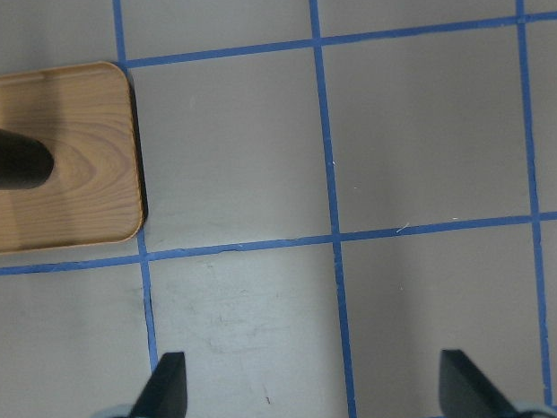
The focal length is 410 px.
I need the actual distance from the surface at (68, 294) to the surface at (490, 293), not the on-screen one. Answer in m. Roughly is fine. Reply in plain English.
roughly 0.53 m
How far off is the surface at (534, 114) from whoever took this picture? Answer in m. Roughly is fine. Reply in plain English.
It's 0.50 m away.
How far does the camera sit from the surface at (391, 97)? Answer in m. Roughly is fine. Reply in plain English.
Its depth is about 0.50 m.
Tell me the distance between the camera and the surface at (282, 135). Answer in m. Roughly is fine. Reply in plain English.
Maybe 0.51 m.
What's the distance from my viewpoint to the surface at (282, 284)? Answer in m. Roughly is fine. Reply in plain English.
That's 0.52 m.
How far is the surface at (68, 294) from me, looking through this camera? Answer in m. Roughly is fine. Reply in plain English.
0.53 m or so.
